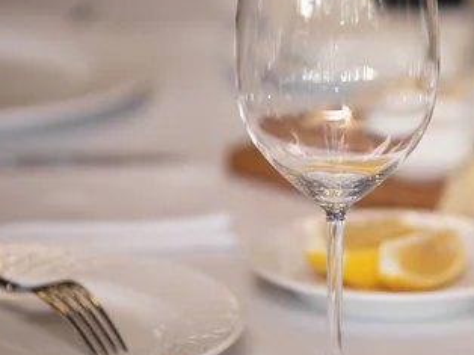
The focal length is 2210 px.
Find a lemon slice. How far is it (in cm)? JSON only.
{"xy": [355, 248], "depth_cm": 119.3}
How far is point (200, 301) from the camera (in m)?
1.154
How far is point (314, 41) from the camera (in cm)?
101.0
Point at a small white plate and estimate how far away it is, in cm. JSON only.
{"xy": [467, 292], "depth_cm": 116.4}
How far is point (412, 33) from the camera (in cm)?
101.9
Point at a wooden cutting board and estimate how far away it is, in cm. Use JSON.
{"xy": [400, 197], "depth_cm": 139.3}
